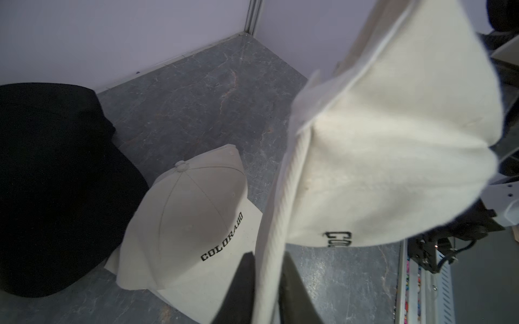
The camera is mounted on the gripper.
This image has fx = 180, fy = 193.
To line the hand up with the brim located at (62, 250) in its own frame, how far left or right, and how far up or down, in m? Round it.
left 0.24 m / down 0.10 m
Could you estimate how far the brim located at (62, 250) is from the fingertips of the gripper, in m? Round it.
0.27 m
